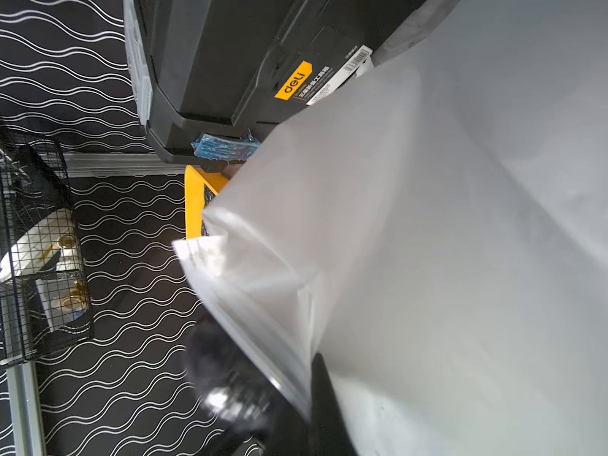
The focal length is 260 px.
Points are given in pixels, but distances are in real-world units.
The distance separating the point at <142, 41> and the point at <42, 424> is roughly 63.7 centimetres.
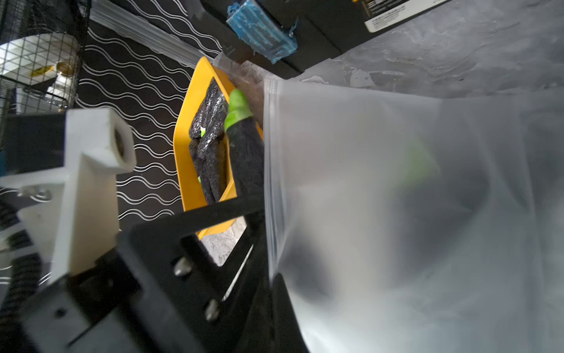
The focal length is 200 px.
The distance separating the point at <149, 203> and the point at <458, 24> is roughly 65.9 centimetres.
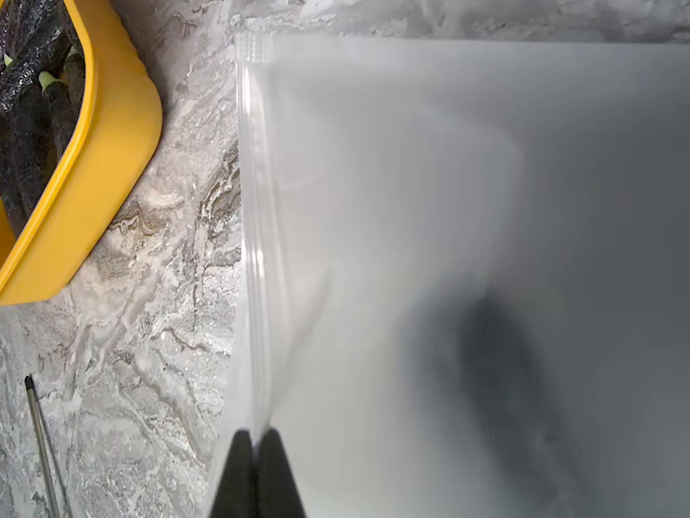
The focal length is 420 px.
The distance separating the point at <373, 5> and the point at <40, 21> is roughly 34.5 centimetres.
